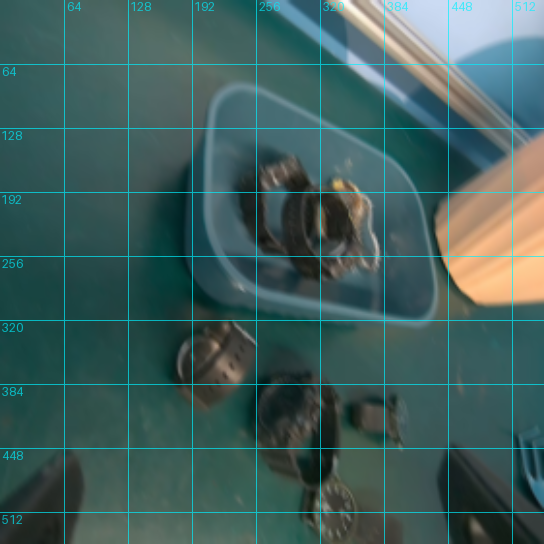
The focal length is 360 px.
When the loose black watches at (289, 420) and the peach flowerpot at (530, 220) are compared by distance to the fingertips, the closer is the loose black watches.
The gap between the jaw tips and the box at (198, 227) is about 0.148 metres.
